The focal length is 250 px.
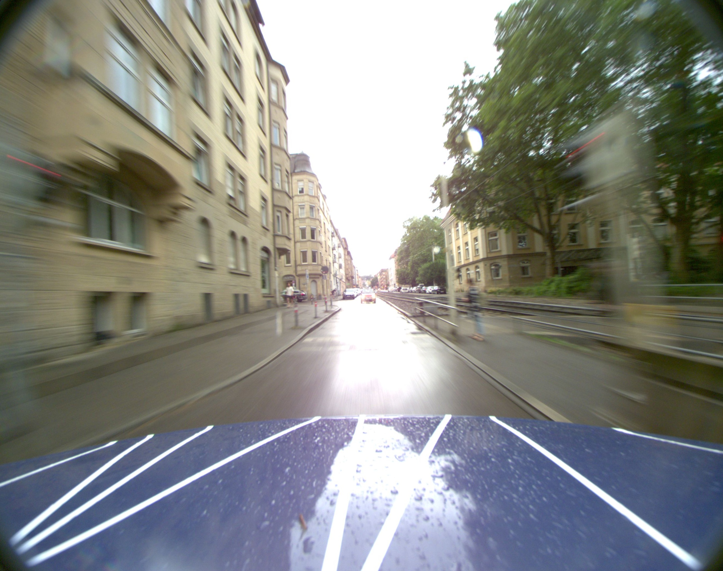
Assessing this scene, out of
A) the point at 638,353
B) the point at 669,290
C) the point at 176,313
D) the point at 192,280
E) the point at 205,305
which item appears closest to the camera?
the point at 638,353

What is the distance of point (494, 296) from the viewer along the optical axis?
98.2 feet

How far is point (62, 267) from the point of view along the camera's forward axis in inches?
214

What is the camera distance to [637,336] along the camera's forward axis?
2438 mm

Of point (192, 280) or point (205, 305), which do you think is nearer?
point (192, 280)

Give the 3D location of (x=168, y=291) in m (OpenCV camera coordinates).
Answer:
(-6.38, 0.11, 8.32)

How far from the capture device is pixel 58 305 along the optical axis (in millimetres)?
5355

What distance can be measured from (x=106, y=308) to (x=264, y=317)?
7.18 m

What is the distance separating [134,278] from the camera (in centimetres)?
714

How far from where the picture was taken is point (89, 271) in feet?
19.6

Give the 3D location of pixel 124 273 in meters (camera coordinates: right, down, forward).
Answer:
(-6.44, -0.40, 6.86)

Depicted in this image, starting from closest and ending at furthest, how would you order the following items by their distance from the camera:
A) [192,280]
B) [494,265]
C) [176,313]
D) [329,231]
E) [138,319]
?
[138,319], [176,313], [192,280], [494,265], [329,231]

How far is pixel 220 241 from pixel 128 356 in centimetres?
660

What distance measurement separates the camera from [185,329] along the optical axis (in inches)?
352

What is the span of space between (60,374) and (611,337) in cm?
927

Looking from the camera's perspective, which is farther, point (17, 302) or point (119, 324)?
point (119, 324)

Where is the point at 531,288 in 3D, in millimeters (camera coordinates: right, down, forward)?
(21698, -37, 32680)

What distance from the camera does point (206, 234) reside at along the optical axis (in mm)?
10741

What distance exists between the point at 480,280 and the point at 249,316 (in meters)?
34.2

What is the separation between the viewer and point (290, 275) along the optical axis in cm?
3530

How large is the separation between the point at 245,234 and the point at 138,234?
6.47 meters

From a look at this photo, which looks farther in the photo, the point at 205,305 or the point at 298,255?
the point at 298,255

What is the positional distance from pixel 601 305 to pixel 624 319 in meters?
0.33
